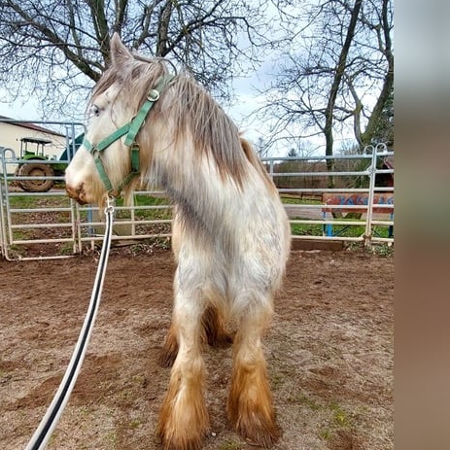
Along the viewing direction, how far away is the horse at (202, 234)? Round it. Answer: 1.8 m
